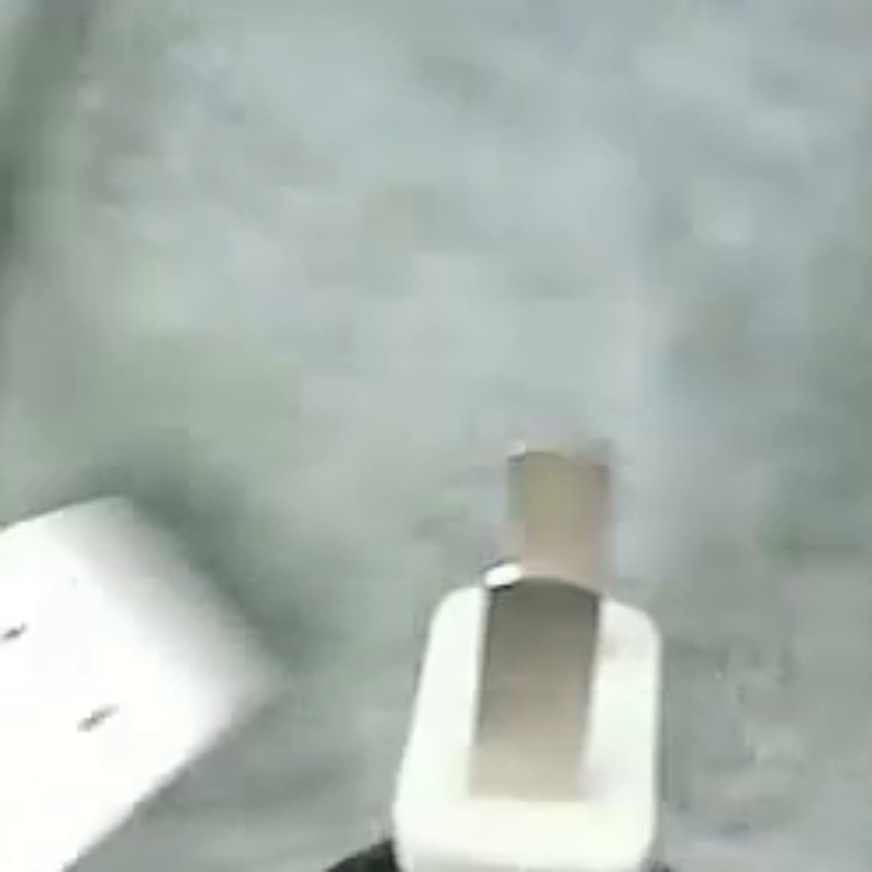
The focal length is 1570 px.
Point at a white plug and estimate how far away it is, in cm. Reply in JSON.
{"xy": [530, 758], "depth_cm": 10.3}
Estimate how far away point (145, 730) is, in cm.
16.6
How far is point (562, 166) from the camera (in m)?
0.170
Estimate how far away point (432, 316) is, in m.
0.174
